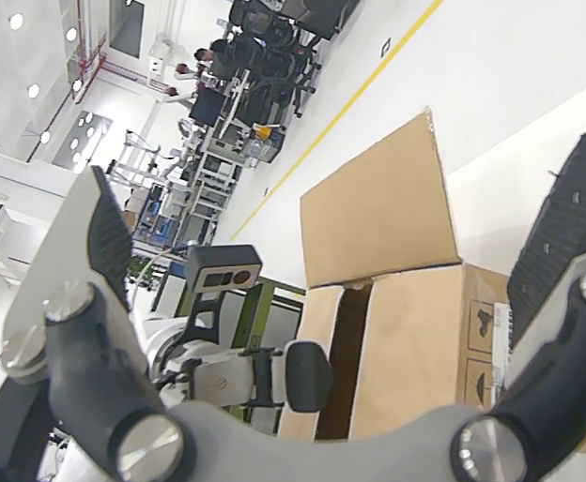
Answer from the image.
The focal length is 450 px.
Operator: From this vantage point, how far off is point (445, 86) in mm? A rough figure will do.
Robot: 1998 mm
Operator: I'm wondering how far point (490, 255) is from point (332, 351). In mm, please. A rough figure will do.
Robot: 218 mm
Operator: What is the distance between point (484, 331) and point (371, 215), measured point to point in mm? A rough figure will do.
Robot: 159 mm
Operator: Which has the larger depth value, point (490, 255) or point (371, 215)?
Robot: point (490, 255)
Operator: i need the depth for point (332, 351)
In mm, please. A rough figure will do.
Robot: 483 mm
Operator: quick q: point (484, 331) farther from cam than point (370, 49)?
Robot: no
Operator: Is point (273, 28) nearer than 8000 mm to the camera or not?
Robot: yes
